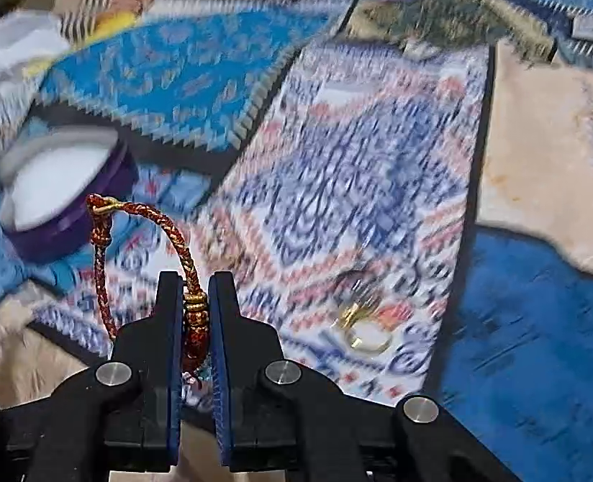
Q: What's the camera's distance to point (311, 426)?
A: 0.072 metres
Q: Estimate depth: point (266, 218).
A: 0.216 metres
Q: depth of point (248, 288)
A: 0.194 metres
Q: Checking: how far is point (476, 93) from my camera right now?
A: 0.266 metres
Q: Check whether point (519, 63) lies at a greater depth than point (540, 133). Reply YES or NO.
A: YES
Q: Along the viewing direction, how far away is point (340, 365)?
A: 0.163 metres
Q: Point (519, 63) to point (340, 365), how far?
A: 0.289 metres
Q: What's the as-the-crow-flies distance from point (476, 93) to point (248, 288)?
A: 0.195 metres
